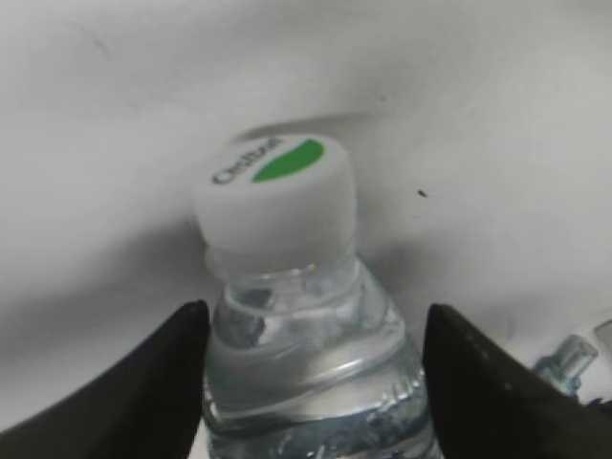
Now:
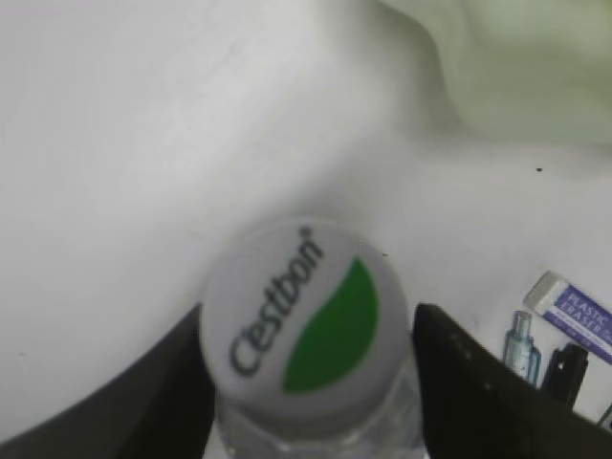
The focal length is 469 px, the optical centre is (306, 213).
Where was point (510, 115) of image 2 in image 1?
out of view
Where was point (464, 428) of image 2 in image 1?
on the gripper
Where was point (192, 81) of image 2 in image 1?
out of view
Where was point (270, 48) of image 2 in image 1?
out of view
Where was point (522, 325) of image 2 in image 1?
[575, 361]
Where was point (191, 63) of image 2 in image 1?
out of view
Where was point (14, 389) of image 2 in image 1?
out of view
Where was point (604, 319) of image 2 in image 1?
out of view
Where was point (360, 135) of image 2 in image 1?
out of view
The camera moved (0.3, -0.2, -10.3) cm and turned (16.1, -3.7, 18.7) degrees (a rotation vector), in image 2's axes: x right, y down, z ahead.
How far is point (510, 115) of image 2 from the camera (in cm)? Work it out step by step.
In image 1: out of view, so can't triangulate
Estimated depth ≈ 16.8 cm
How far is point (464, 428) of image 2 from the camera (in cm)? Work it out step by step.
In image 1: it moves with the camera, so can't triangulate
Estimated depth ≈ 8.5 cm
